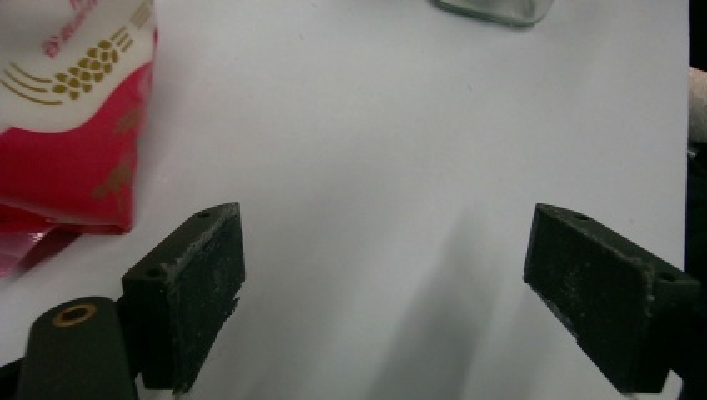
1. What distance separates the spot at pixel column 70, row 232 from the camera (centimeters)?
Approximately 11.7 centimeters
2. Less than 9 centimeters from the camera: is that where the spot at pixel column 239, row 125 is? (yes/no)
No
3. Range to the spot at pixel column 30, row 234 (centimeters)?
Approximately 9.4 centimeters
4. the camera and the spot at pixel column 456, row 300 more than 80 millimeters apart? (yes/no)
Yes
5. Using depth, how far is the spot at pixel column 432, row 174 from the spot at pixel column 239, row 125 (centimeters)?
Approximately 8.3 centimeters
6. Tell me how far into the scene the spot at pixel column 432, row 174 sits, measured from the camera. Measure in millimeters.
Approximately 150 millimeters
